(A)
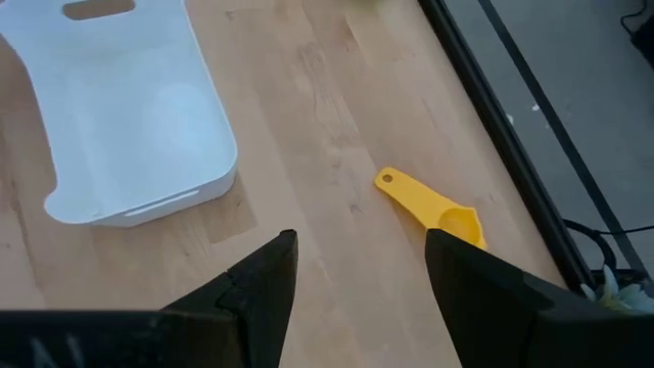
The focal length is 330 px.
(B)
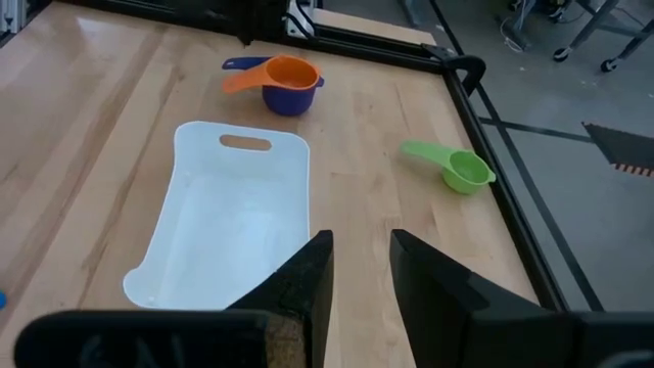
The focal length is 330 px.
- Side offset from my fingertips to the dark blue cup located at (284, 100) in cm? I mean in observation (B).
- Left 7.5 cm
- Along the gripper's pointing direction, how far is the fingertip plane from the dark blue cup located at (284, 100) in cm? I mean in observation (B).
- Roughly 39.1 cm
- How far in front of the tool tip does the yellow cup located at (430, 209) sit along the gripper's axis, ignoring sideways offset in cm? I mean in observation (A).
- Roughly 21.7 cm
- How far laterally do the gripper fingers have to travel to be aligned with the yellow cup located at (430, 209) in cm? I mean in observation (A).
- Right 9.3 cm
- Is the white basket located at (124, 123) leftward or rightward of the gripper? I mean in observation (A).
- Left
